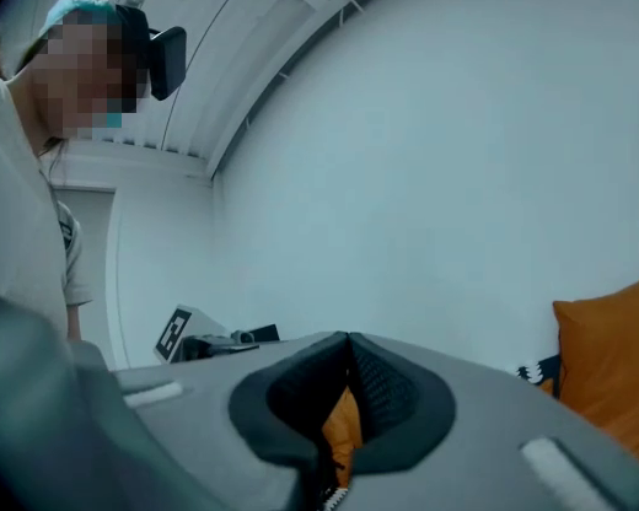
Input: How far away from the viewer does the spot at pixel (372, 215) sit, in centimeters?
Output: Around 72.0 cm.
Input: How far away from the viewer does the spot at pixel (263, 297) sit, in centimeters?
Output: Around 134.0 cm.
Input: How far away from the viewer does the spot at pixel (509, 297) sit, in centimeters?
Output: Around 39.0 cm.
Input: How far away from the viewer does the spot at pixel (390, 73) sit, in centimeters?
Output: Around 60.5 cm.
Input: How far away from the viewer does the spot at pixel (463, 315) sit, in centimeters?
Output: Around 49.2 cm.
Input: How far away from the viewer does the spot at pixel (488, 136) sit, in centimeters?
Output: Around 38.8 cm.
